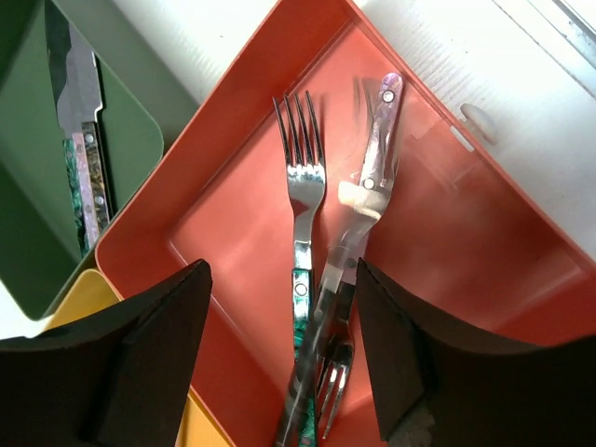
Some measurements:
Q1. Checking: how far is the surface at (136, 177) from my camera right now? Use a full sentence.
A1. The distance between the lens and the surface at (136, 177) is 27.1 cm.

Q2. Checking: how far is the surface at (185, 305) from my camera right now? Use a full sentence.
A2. The distance between the lens and the surface at (185, 305) is 11.8 cm.

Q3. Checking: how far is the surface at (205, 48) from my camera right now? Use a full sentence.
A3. The distance between the lens and the surface at (205, 48) is 23.1 cm.

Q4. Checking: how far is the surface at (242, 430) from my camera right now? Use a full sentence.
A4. The distance between the lens and the surface at (242, 430) is 21.4 cm.

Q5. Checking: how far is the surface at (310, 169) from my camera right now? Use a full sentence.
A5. The distance between the lens and the surface at (310, 169) is 21.4 cm.

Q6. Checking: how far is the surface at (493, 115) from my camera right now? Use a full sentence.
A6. The distance between the lens and the surface at (493, 115) is 18.0 cm.

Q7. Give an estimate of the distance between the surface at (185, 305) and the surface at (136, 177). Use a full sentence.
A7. The segment joining the surface at (185, 305) and the surface at (136, 177) has a length of 18.6 cm.

